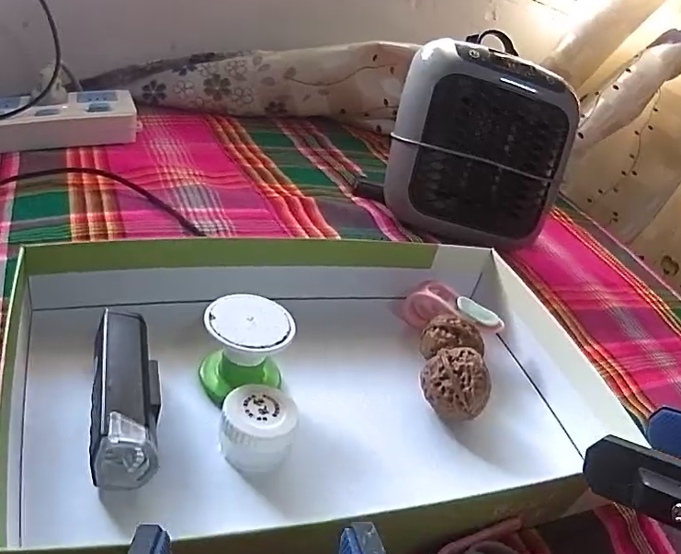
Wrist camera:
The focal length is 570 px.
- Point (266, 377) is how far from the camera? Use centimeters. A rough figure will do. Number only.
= 22
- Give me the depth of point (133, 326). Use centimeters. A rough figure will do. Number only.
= 20
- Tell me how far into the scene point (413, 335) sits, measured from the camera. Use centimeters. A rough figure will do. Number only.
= 28
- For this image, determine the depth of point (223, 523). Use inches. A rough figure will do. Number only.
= 7
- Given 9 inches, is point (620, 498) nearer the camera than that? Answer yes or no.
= yes
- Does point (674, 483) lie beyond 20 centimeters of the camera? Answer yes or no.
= no
